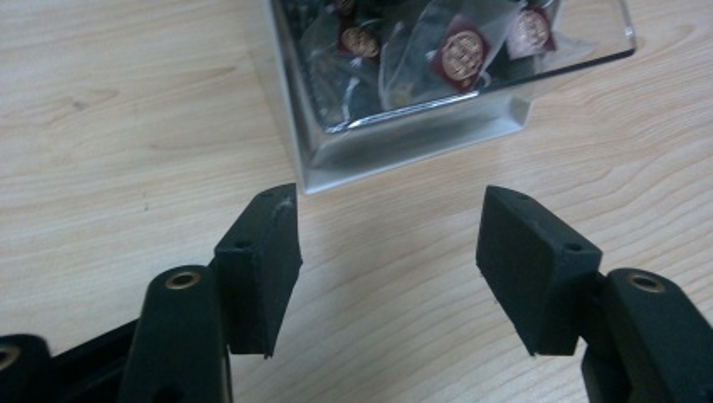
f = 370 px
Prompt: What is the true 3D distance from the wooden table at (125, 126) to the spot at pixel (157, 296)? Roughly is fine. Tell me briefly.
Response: Close to 185 mm.

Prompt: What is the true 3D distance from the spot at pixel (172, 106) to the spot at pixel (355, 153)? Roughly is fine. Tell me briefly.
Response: Close to 116 mm.

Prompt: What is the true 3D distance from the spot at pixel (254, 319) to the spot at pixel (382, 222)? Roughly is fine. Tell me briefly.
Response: Close to 114 mm.

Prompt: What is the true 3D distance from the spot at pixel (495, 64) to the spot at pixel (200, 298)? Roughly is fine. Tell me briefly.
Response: Close to 126 mm.

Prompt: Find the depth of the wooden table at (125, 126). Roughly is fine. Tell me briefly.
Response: Its depth is about 208 mm.

